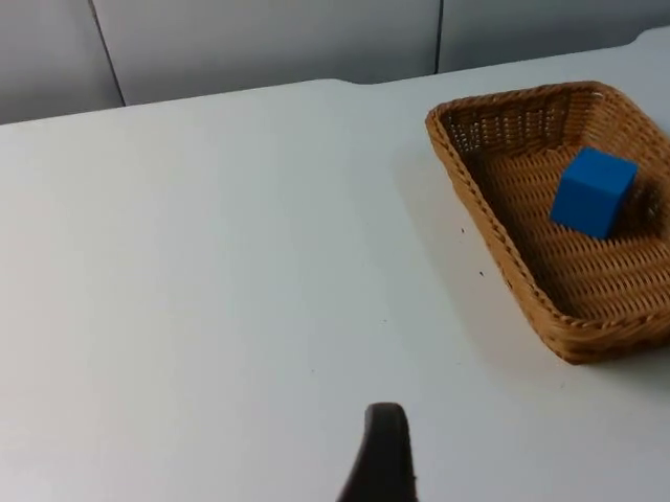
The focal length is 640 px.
**Question:** How broad is the cube? Measure in inches. No need to be exact.
**Answer:** 2

